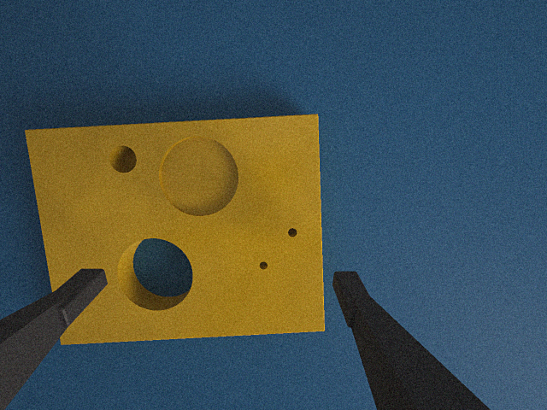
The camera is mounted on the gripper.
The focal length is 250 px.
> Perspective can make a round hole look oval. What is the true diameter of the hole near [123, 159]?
1.5 centimetres.
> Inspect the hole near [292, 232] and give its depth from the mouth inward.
0.7 centimetres.
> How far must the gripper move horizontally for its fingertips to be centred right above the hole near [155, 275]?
4.5 centimetres.
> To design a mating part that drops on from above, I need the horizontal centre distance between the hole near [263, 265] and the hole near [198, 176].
6.2 centimetres.
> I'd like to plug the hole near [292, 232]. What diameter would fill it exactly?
0.5 centimetres.
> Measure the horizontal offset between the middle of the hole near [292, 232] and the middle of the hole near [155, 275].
8.3 centimetres.
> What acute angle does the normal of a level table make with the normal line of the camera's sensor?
7 degrees.
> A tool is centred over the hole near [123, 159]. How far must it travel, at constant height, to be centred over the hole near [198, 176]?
4.2 centimetres.
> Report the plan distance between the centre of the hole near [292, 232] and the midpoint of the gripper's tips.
3.9 centimetres.
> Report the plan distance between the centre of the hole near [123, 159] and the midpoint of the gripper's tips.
8.1 centimetres.
